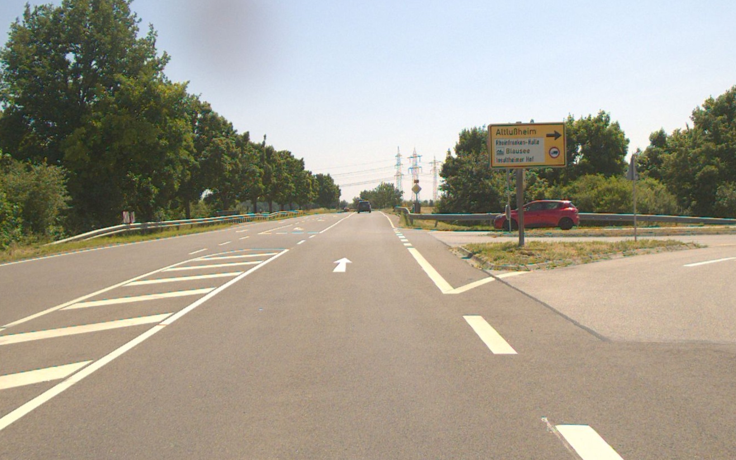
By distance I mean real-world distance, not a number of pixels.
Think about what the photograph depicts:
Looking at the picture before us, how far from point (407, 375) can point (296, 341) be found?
7.16ft

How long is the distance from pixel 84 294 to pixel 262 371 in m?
7.82

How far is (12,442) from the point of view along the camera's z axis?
5.87 m

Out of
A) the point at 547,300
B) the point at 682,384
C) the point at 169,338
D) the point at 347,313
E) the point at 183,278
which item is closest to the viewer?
the point at 682,384

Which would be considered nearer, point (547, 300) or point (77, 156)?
point (547, 300)

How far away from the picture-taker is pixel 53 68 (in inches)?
1774

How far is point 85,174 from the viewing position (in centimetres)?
4568

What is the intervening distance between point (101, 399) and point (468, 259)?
1766 cm

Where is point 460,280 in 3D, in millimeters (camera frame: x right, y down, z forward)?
(1819, 931, 17630)

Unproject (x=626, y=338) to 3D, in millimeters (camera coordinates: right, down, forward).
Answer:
(2935, 1169, 10209)

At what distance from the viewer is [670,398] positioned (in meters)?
7.15

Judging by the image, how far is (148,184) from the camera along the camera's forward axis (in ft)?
168

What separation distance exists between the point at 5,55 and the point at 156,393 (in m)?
40.9

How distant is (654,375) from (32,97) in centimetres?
4209

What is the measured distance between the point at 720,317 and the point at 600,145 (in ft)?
215

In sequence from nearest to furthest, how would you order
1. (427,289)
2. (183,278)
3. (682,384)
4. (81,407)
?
(81,407)
(682,384)
(427,289)
(183,278)

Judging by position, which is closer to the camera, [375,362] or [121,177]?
[375,362]

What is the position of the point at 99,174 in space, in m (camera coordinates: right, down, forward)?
(-15.30, -3.04, 51.68)

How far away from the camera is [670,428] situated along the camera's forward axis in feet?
20.7

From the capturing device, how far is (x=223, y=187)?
73706mm

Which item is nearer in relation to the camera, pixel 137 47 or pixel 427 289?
pixel 427 289

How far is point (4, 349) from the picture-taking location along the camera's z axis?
9455 millimetres

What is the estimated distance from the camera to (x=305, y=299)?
46.8 feet
